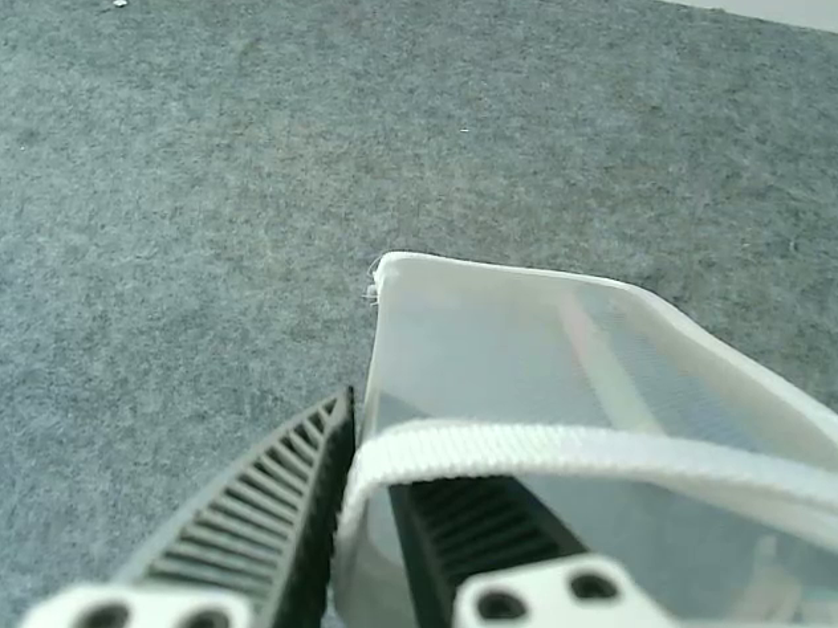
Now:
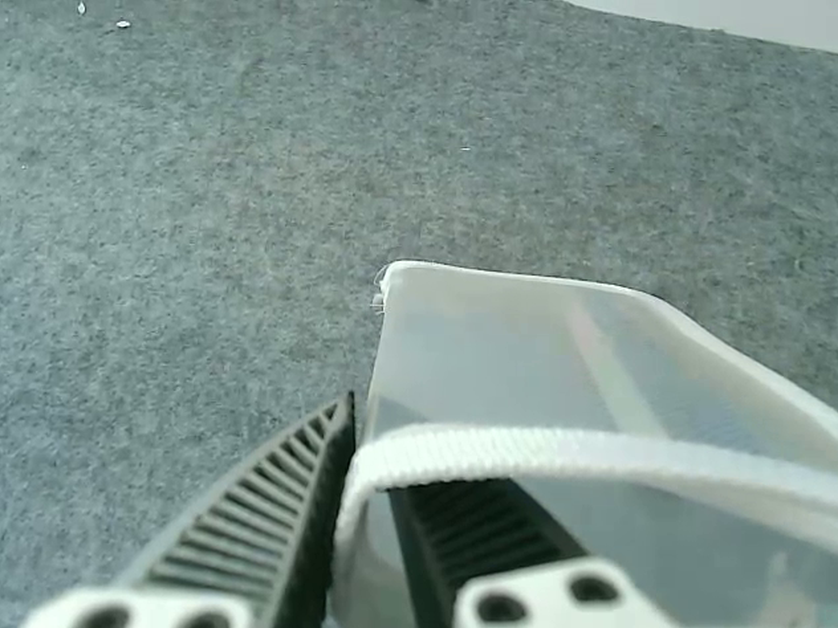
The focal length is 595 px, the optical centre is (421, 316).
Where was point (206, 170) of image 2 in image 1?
[205, 151]
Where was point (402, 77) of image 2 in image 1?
[401, 57]
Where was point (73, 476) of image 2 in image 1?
[80, 454]
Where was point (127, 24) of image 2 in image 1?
[124, 3]
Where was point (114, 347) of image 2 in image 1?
[117, 328]
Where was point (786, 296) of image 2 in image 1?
[781, 277]
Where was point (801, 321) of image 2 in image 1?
[794, 302]
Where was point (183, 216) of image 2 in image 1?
[183, 198]
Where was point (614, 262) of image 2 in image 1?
[611, 244]
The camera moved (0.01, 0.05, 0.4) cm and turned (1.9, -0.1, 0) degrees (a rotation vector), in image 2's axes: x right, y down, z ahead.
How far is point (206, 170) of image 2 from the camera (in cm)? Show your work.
Match in image 1: (205, 151)
Lens distortion: small
With the camera's turn undone = (205, 151) rotated by (-1.9, 0.1, 0) degrees = (208, 172)
Shift in x = 208 - 206 = 2 px, too small to triangulate
Depth ≈ 34.8 cm
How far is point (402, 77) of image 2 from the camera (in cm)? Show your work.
Match in image 1: (401, 57)
Lens distortion: small
With the camera's turn undone = (401, 57) rotated by (-1.9, 0.1, 0) degrees = (402, 80)
Shift in y = 80 - 77 = 3 px, too small to triangulate
Depth ≈ 38.3 cm
